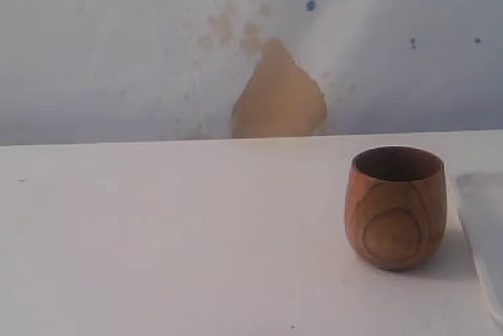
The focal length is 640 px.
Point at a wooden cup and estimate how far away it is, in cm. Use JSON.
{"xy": [395, 200], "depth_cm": 45.1}
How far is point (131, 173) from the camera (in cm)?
66.3
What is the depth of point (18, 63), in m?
0.728
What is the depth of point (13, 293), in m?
0.474
